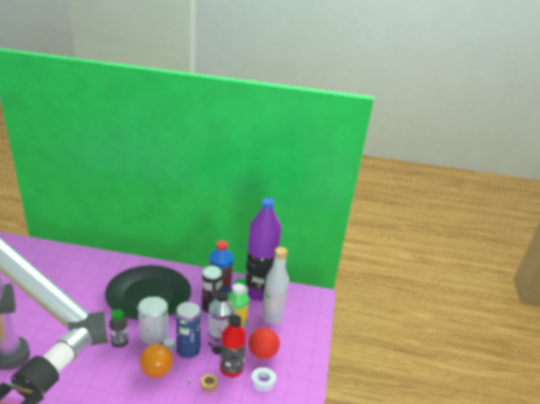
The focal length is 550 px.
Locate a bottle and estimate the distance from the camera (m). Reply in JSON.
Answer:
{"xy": [223, 263], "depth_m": 1.533}

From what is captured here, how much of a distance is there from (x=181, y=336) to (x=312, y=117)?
75.8 cm

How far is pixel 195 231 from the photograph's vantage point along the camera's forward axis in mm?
1934

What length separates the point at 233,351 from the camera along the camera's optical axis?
126.5 cm

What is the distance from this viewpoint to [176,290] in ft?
5.130

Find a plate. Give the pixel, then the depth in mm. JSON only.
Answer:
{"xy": [146, 284], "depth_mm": 1578}

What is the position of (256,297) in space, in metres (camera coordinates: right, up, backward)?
(-0.041, -0.278, -1.564)

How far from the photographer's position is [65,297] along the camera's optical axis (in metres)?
1.091

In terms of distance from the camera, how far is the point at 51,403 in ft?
3.915

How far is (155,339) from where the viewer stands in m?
1.364

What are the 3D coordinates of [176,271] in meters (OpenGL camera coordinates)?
(-0.282, -0.211, -1.626)

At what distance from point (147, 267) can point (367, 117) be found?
2.578ft

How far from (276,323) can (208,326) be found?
19.6cm

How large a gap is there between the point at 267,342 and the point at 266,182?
614 mm

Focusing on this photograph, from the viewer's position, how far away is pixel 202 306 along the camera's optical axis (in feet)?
4.918

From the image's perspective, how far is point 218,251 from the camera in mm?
1537
